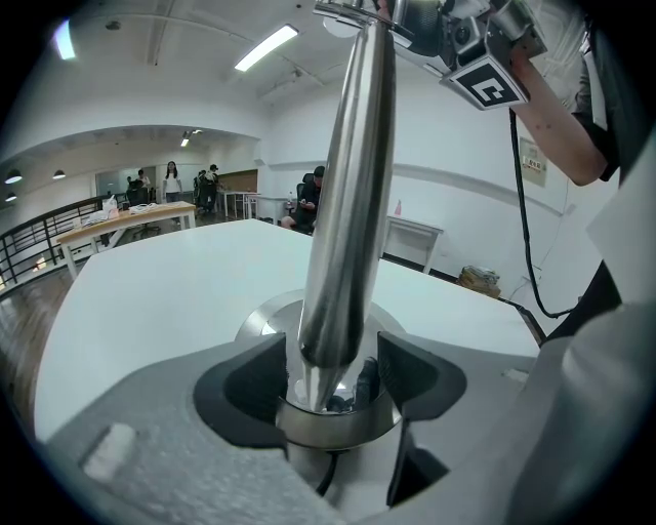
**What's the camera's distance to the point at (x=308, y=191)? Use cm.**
206.4 cm

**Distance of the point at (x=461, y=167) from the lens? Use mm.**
1480 mm

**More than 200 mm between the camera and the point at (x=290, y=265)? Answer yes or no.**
Yes

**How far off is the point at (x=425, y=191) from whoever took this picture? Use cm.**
187.0 cm

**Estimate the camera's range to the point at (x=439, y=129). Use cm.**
145.7 cm

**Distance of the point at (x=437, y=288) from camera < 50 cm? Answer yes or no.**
Yes

